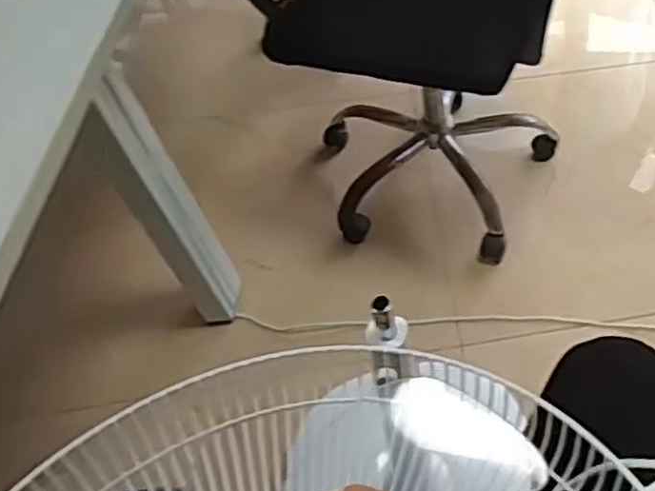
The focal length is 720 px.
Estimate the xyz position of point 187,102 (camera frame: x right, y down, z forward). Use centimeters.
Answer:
(-37.7, -39.9, 206.0)

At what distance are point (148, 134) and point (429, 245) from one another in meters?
0.635

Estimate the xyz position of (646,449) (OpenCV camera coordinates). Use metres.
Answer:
(0.323, 0.207, 0.721)

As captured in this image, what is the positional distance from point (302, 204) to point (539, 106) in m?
0.666

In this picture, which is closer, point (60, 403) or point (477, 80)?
point (477, 80)

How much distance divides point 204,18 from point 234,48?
18.2 cm

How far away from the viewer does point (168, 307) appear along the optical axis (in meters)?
1.576

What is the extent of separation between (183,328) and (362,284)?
14.39 inches

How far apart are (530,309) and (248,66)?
1.190 m

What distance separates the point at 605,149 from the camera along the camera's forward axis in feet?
5.567

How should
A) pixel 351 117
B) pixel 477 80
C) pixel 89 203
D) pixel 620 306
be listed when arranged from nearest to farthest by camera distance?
pixel 477 80 < pixel 620 306 < pixel 89 203 < pixel 351 117

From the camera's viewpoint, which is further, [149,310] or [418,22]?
[149,310]

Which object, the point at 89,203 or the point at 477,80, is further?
the point at 89,203

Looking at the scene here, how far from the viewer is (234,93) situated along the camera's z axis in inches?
82.49

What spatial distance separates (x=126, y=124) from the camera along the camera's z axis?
3.959ft

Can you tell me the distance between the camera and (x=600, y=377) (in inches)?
29.93

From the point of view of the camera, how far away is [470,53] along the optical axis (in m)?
1.178

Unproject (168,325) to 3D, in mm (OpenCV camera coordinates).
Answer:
(-306, 153, 1577)

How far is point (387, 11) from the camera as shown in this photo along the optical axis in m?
1.283

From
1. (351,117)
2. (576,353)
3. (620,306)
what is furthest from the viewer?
(351,117)

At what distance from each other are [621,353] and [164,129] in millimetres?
1485

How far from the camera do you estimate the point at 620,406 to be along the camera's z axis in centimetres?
74.3

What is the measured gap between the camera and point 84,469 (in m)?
0.521
